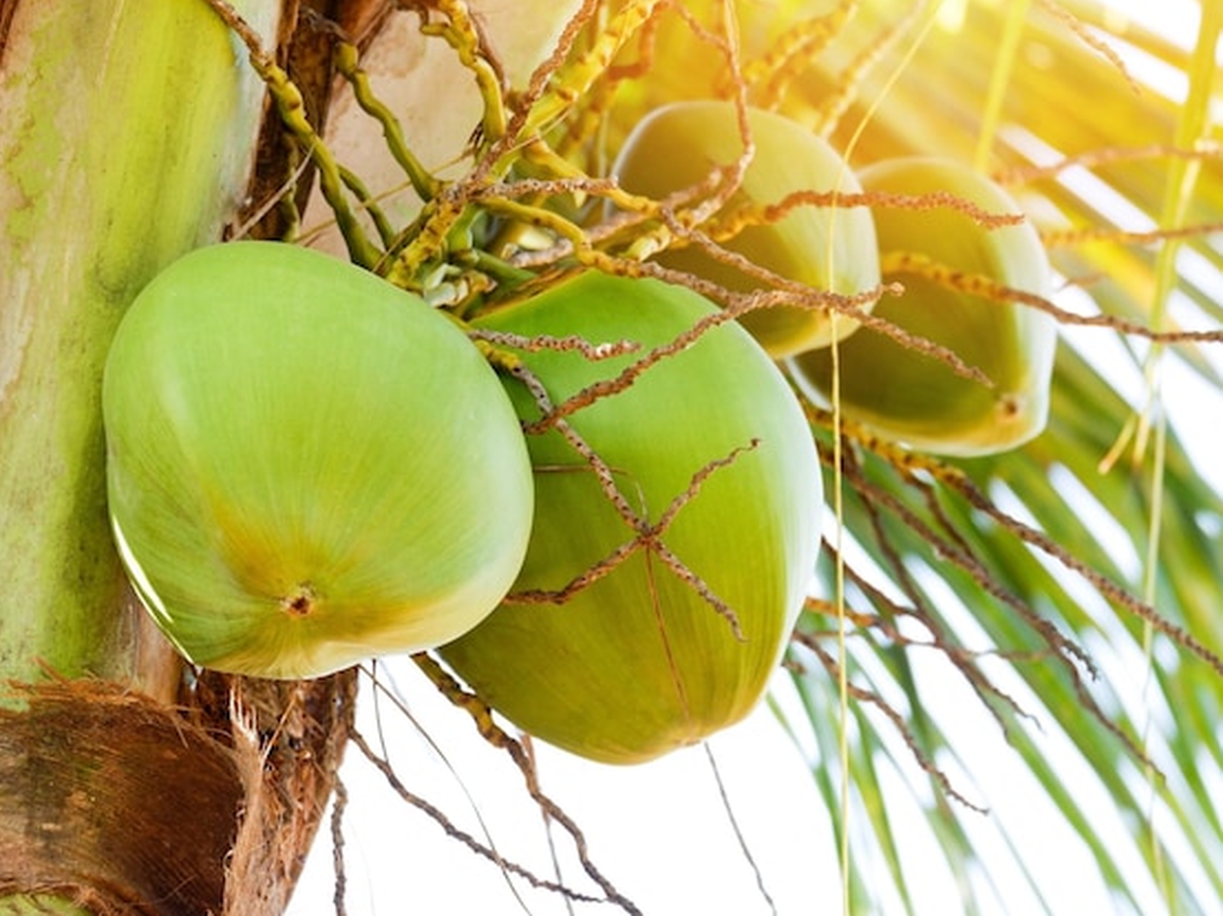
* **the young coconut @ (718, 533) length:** 0.22 meters
